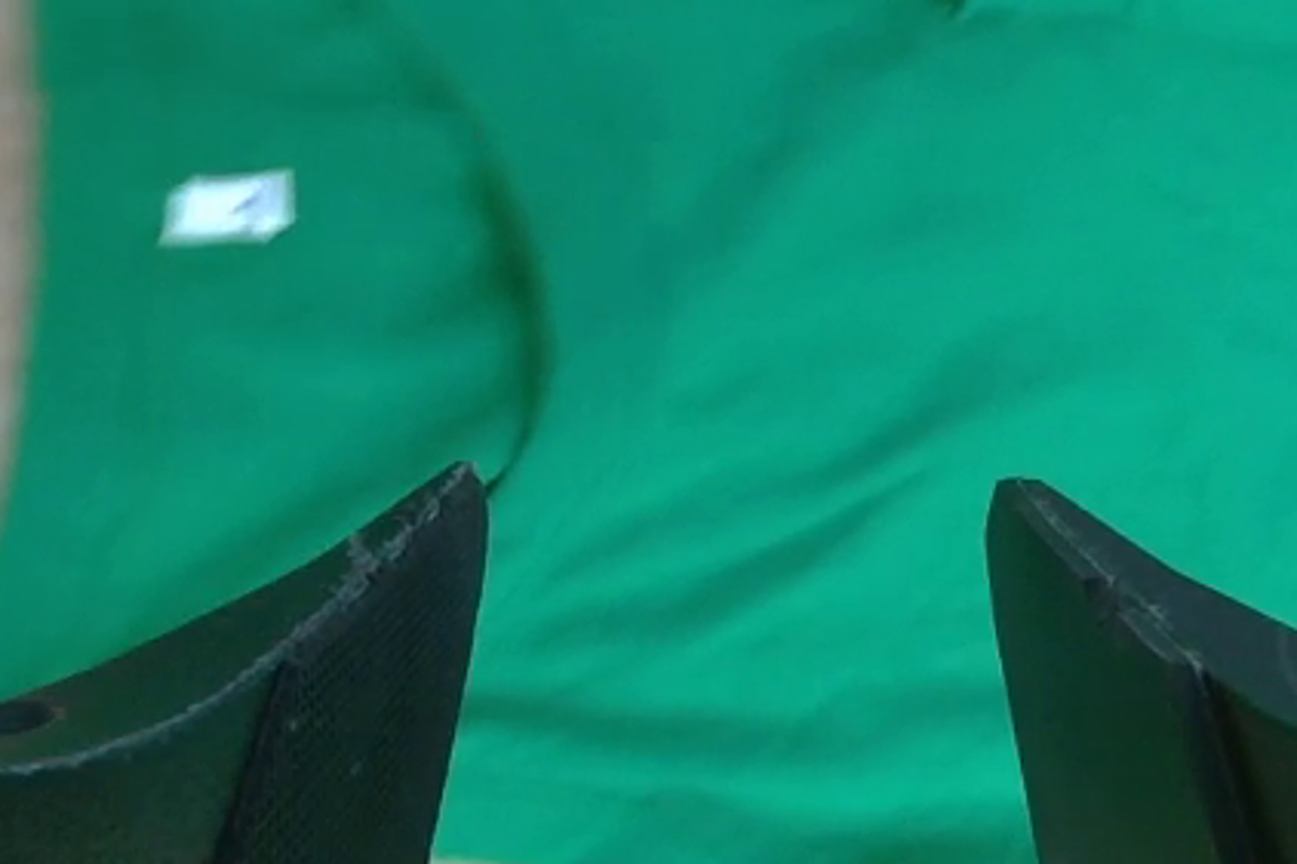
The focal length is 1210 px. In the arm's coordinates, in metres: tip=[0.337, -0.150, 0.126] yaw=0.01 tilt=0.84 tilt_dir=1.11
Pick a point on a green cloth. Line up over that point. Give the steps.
Green cloth: at (812, 121)
Spot straight below the gripper: (507, 362)
Offset right in the image ~ 0.069 m
Offset up in the image ~ 0.049 m
Image right, in the arm's axes = (cos(yaw), sin(yaw)) = (cos(0.01), sin(0.01)) = (1.000, 0.010)
Image up, in the arm's axes = (-sin(yaw), cos(yaw)) = (-0.010, 1.000)
Move = offset right * image right + offset up * image up = 0.069 * (1.000, 0.010) + 0.049 * (-0.010, 1.000) = (0.069, 0.050) m
New position = tip + move = (0.337, -0.150) + (0.069, 0.050) = (0.406, -0.100) m
Distance to move = sqrt(0.069**2 + 0.050**2) = 0.085 m
Lined up before the move (within 0.02 m)? 0.085 >= 0.02, so no
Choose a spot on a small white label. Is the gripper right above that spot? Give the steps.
Small white label: at (238, 207)
Spot straight below the gripper: (507, 362)
Offset right in the image ~ -0.048 m
Offset up in the image ~ 0.032 m
Image right, in the arm's axes = (cos(yaw), sin(yaw)) = (cos(0.01), sin(0.01)) = (1.000, 0.010)
Image up, in the arm's axes = (-sin(yaw), cos(yaw)) = (-0.010, 1.000)
Move = offset right * image right + offset up * image up = -0.048 * (1.000, 0.010) + 0.032 * (-0.010, 1.000) = (-0.048, 0.032) m
New position = tip + move = (0.337, -0.150) + (-0.048, 0.032) = (0.289, -0.118) m
Distance to move = sqrt((-0.048)**2 + 0.032**2) = 0.058 m
Lined up (within 0.02 m)? 0.058 >= 0.02, so no
